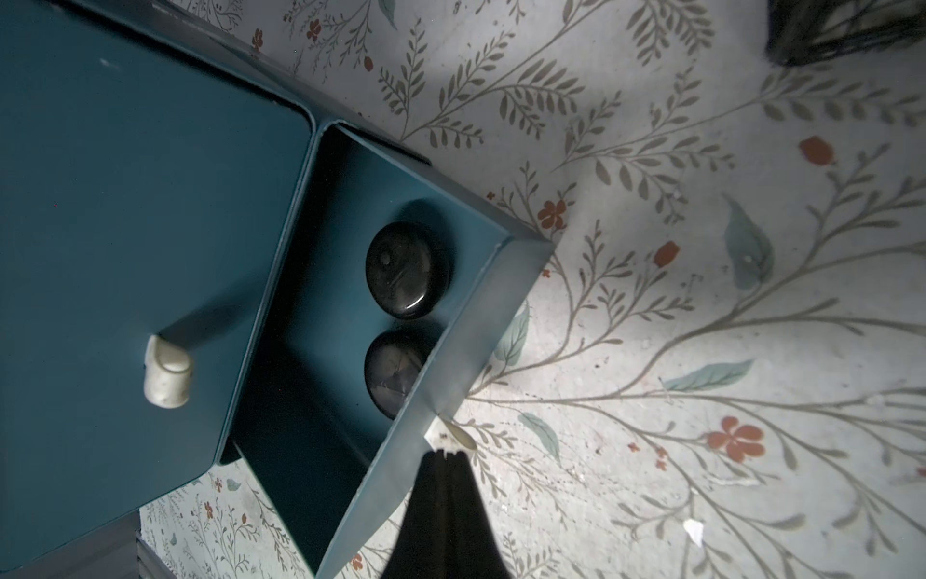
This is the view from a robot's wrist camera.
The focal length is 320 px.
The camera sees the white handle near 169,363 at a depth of 106 mm.
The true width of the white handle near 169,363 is 14 mm.
